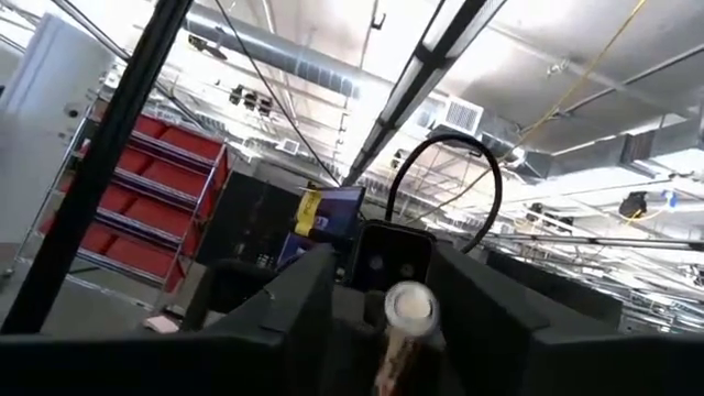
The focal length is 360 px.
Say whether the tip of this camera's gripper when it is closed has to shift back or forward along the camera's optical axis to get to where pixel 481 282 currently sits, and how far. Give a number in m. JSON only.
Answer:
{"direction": "back", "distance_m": 0.032}

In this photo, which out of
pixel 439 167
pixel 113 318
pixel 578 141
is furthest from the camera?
pixel 439 167

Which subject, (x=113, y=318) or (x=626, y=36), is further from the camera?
(x=113, y=318)

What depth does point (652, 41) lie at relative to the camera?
2250mm

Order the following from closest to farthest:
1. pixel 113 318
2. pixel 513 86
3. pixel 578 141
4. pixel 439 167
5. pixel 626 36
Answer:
1. pixel 626 36
2. pixel 113 318
3. pixel 513 86
4. pixel 578 141
5. pixel 439 167

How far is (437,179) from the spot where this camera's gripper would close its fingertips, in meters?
4.57

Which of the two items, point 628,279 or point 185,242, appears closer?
point 185,242

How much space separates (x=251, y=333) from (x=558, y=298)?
4.485 feet

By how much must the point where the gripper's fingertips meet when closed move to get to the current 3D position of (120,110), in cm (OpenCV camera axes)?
(-36.3, -15.3, 43.5)

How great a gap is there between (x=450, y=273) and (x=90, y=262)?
3.63 m

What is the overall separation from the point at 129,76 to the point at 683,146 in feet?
11.30

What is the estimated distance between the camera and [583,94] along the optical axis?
2856 mm

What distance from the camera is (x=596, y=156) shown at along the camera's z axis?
10.647 ft

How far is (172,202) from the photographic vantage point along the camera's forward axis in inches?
119.22

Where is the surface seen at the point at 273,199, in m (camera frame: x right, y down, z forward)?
(-0.969, 0.023, 4.541)

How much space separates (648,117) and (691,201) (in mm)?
1009

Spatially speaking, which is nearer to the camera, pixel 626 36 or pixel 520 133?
pixel 626 36

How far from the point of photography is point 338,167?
16.128 feet

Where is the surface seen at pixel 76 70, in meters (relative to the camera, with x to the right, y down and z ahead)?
(-2.684, -1.247, 3.467)

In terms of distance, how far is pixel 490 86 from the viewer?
316.4cm

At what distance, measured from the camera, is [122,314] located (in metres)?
2.80

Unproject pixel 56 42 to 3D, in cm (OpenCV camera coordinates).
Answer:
(-279.2, -148.1, 336.4)

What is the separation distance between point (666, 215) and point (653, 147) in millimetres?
1077

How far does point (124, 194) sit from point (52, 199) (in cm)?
71.0

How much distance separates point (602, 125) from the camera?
3094 millimetres

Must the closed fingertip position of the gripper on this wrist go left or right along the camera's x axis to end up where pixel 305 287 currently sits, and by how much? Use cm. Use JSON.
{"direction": "left", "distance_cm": 2.0}

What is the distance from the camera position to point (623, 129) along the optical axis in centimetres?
304.8
